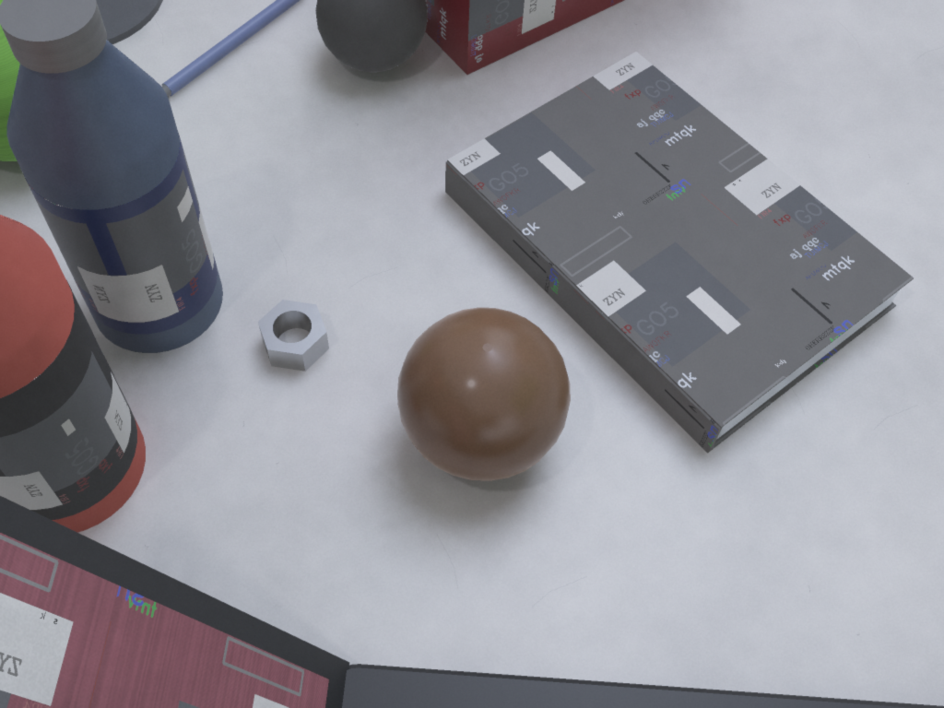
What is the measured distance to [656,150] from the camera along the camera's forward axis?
1.631 ft

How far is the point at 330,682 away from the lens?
0.37 meters

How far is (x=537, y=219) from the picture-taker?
47.3 cm

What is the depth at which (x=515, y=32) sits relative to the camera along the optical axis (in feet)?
1.80

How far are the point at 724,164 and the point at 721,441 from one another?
0.14m

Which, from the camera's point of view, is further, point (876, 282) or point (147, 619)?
point (876, 282)

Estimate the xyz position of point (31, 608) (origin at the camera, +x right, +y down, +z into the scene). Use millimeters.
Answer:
(-111, 65, 270)

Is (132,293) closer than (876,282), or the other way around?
(132,293)

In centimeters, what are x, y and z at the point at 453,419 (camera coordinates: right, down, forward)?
(-0.7, 2.4, 38.1)

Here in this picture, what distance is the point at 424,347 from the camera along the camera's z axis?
0.39 m

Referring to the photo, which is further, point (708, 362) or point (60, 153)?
point (708, 362)

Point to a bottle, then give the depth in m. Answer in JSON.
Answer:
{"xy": [110, 177], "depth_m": 0.364}

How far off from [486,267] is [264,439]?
0.419ft

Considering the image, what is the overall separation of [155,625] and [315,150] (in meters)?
0.28

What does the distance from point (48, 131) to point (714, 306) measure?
26.8 cm

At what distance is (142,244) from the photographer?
1.303 ft

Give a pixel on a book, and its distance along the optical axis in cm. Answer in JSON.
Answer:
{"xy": [675, 244], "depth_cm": 46.8}

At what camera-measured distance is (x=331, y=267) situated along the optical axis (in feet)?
1.58

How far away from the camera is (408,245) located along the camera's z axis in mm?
490
